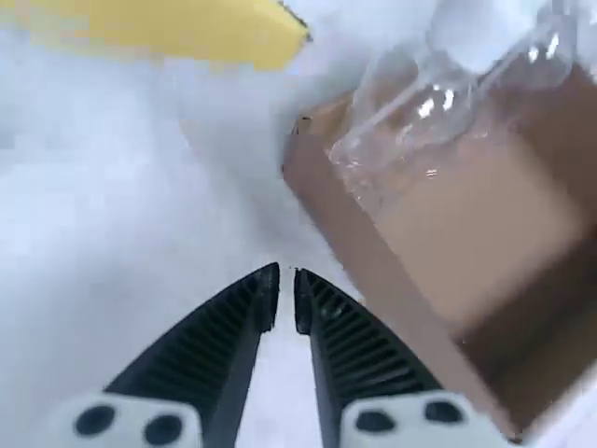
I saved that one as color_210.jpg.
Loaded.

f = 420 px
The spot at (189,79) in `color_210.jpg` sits 0.249m from the camera.
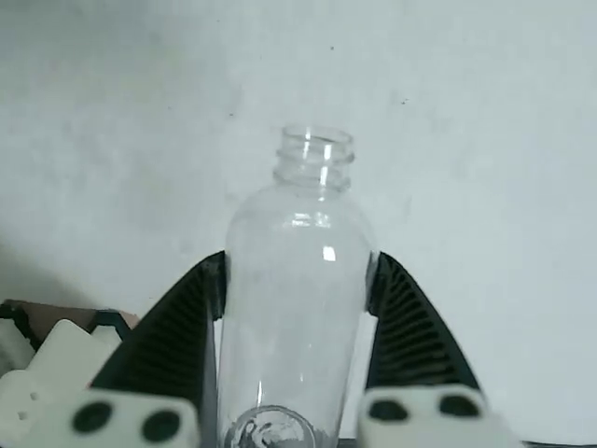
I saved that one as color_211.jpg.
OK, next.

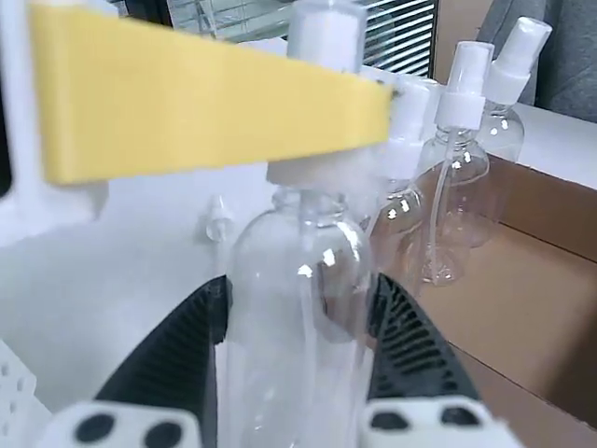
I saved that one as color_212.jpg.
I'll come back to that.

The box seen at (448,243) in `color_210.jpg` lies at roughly 0.245m from the camera.
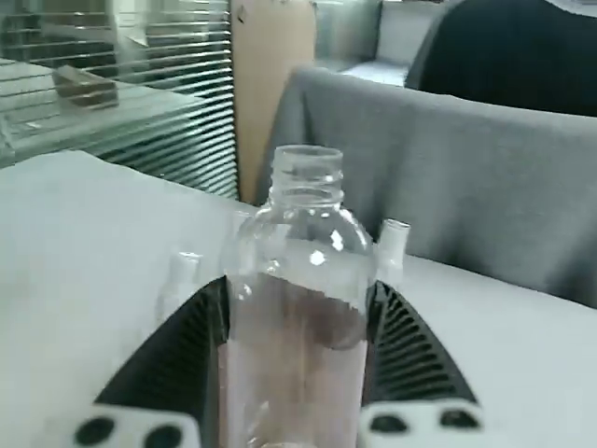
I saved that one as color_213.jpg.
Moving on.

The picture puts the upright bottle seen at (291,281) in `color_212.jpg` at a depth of 0.116m.
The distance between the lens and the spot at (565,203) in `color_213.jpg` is 0.404m.
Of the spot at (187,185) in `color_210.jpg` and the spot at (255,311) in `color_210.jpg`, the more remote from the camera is the spot at (187,185) in `color_210.jpg`.
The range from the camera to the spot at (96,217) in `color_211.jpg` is 0.230m.
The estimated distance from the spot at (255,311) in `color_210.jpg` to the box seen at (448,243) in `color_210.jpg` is 0.165m.
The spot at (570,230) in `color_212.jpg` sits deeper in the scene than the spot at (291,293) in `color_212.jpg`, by 0.166m.
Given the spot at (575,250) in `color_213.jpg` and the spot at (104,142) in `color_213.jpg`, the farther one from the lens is the spot at (104,142) in `color_213.jpg`.
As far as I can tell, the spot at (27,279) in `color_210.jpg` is 0.182m from the camera.
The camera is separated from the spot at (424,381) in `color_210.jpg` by 0.087m.
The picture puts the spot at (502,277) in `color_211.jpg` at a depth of 0.274m.
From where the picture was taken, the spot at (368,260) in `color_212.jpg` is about 0.122m away.
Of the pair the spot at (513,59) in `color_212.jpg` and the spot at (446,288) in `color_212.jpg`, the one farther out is the spot at (446,288) in `color_212.jpg`.
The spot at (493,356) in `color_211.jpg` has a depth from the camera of 0.293m.
